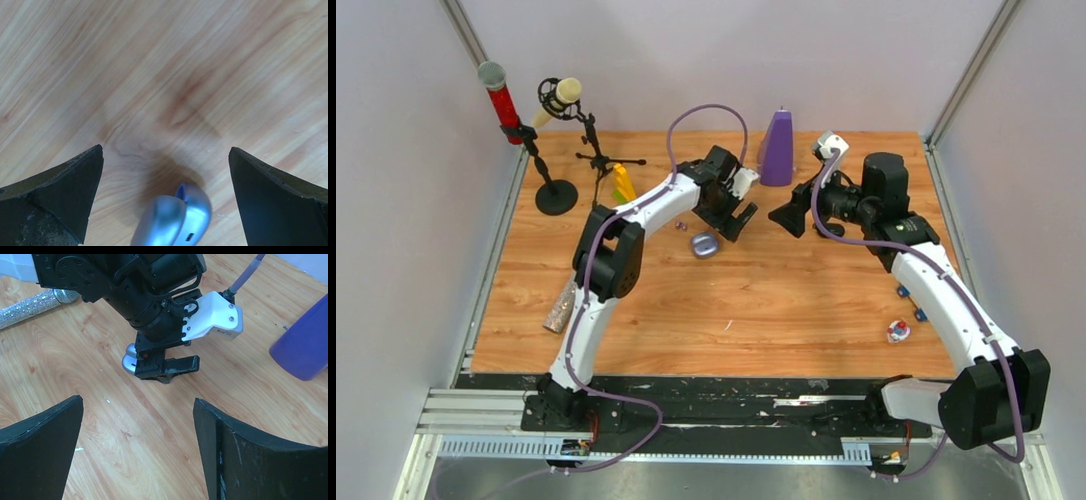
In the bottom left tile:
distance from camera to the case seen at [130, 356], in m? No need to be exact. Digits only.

0.42

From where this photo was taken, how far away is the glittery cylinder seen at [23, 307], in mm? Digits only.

487

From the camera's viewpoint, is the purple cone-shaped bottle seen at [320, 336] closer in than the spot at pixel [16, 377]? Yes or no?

Yes

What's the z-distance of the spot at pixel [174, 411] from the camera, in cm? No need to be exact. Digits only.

40

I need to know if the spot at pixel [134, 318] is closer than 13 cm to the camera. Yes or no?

No

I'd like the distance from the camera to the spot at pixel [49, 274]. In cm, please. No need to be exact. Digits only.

19

